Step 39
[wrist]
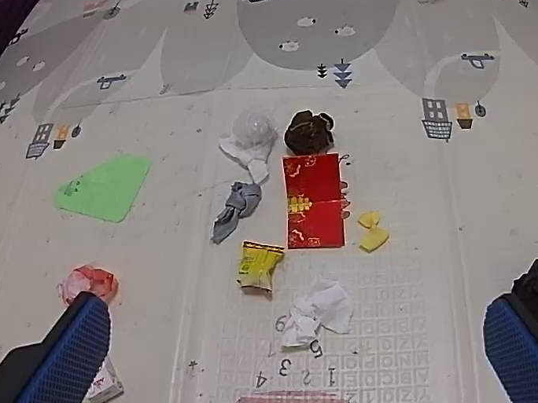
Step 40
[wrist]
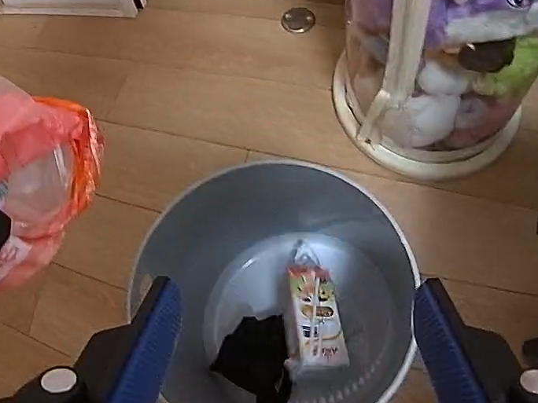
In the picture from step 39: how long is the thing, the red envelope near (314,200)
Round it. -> I'd put the red envelope near (314,200) at 15 cm.
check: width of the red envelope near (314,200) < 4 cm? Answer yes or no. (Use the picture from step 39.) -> No
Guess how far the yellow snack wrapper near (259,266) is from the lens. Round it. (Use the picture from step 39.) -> Estimated at 70 cm.
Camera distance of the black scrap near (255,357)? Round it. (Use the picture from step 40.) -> It's roughly 54 cm from the lens.
